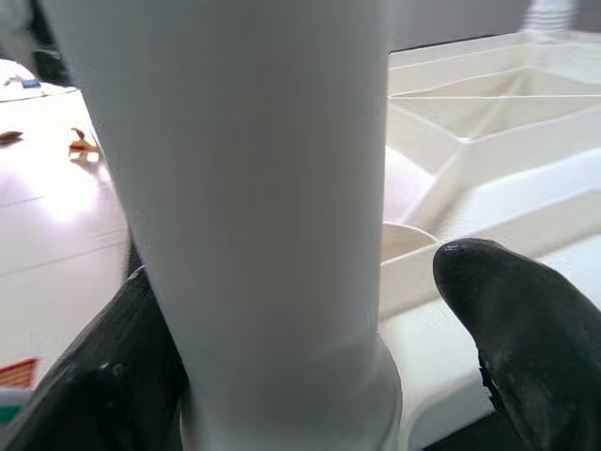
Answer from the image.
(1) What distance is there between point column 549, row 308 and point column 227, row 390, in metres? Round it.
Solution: about 0.06 m
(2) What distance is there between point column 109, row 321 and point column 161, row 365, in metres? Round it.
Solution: about 0.01 m
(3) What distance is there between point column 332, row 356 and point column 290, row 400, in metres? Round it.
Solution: about 0.01 m
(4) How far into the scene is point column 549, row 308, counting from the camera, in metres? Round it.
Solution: about 0.07 m
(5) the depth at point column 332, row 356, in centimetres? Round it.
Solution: about 7 cm
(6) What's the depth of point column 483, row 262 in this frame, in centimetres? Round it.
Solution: about 8 cm
